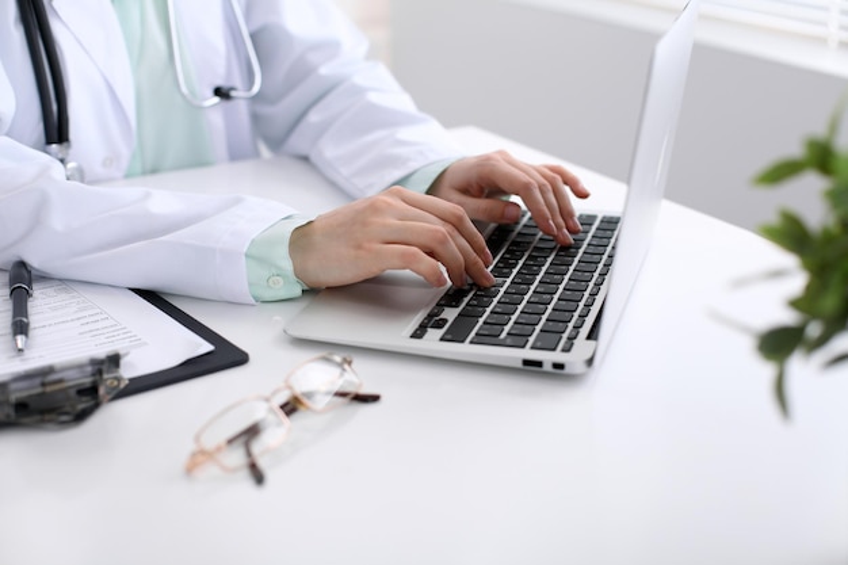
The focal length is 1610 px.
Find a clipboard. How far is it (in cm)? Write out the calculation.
Position in the image: (191, 365)
Opposite edges: (115, 394), (230, 342)
Apparent span = sqrt((230 - 115)**2 + (394 - 342)**2) = 126 px
True span ~ 9.4 cm
Depth = focal length * true span / apparent span = 1610 * 9.4 / 126 = 120.1 cm
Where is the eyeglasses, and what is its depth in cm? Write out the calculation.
Position in the image: (274, 413)
Opposite edges: (186, 468), (352, 367)
Apparent span = sqrt((352 - 186)**2 + (468 - 367)**2) = 194 px
True span ~ 13.5 cm
Depth = focal length * true span / apparent span = 1610 * 13.5 / 194 = 112.0 cm
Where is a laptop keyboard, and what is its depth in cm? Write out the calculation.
Position in the image: (530, 289)
Opposite edges: (413, 338), (614, 245)
Apparent span = sqrt((614 - 413)**2 + (338 - 245)**2) = 221 px
True span ~ 17.5 cm
Depth = focal length * true span / apparent span = 1610 * 17.5 / 221 = 127.5 cm
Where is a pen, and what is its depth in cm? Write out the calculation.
Position in the image: (20, 302)
Opposite edges: (20, 262), (20, 351)
Apparent span = 351 - 262 = 89 px
True span ~ 7.1 cm
Depth = focal length * true span / apparent span = 1610 * 7.1 / 89 = 128.4 cm
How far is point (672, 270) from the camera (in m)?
1.373
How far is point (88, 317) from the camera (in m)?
1.259
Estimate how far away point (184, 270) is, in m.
1.301
